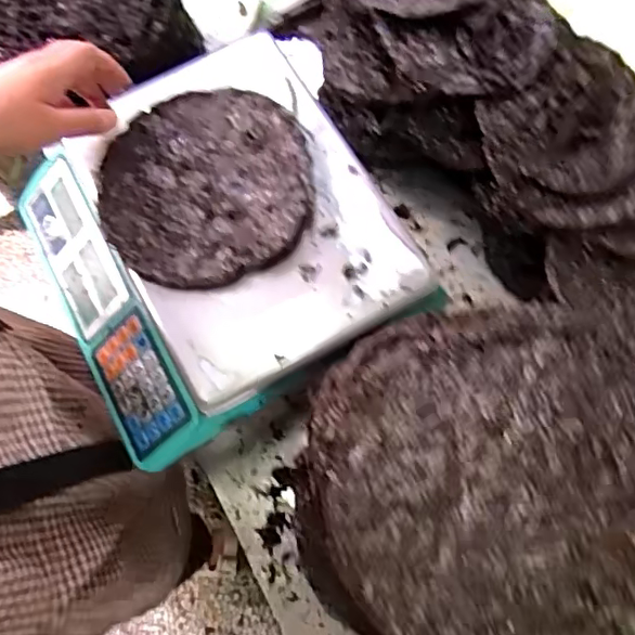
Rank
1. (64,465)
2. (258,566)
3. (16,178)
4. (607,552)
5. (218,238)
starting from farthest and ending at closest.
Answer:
(16,178) > (258,566) > (218,238) > (64,465) > (607,552)

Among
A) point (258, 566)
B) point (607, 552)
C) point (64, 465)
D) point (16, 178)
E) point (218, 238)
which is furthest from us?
point (16, 178)

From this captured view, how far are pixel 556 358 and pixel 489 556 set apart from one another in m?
0.12

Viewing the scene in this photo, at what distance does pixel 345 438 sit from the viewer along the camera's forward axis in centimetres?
35.1

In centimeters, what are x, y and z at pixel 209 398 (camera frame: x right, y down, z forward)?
(-8.8, 6.6, 50.3)

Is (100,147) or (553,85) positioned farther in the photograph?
(553,85)

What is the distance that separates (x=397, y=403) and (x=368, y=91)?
1.575 feet

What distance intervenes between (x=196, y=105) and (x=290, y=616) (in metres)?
0.51

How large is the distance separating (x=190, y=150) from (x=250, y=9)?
35.9 cm

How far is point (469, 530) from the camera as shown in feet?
1.08

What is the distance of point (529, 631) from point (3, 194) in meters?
1.51

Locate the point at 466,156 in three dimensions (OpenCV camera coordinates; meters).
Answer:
(0.172, -0.185, 0.705)

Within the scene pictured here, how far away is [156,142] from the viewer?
0.57 m

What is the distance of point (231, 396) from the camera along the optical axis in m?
0.50

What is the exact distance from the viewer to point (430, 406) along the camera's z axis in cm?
35.5

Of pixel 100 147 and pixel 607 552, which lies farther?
pixel 100 147

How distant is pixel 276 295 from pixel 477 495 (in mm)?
254

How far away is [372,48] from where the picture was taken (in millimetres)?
727

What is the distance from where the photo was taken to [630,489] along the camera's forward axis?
1.089 ft

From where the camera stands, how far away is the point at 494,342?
1.207 ft

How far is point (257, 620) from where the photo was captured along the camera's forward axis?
119.2 centimetres

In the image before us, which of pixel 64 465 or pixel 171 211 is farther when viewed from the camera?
pixel 171 211

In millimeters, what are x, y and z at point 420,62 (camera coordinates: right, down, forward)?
(114, -280, 672)
